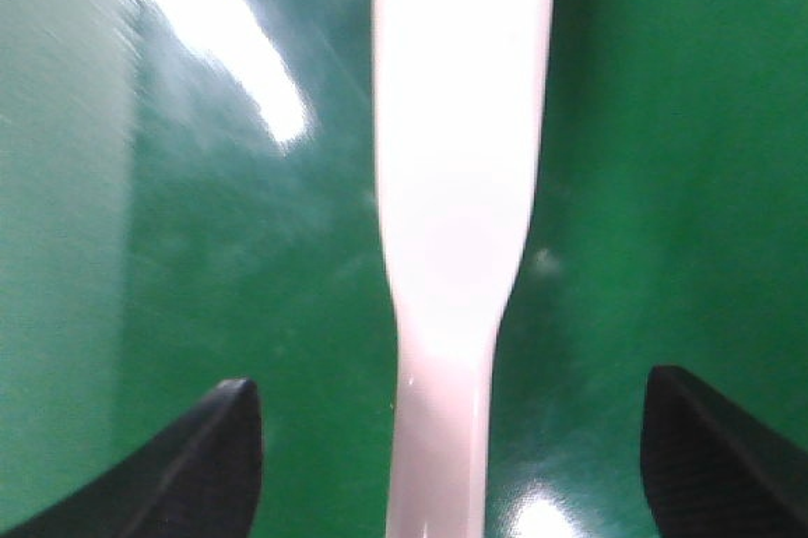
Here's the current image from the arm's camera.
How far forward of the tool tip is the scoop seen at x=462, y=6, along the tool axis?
7.2 cm
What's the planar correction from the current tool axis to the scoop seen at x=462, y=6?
right 0.4 cm, up 6.6 cm
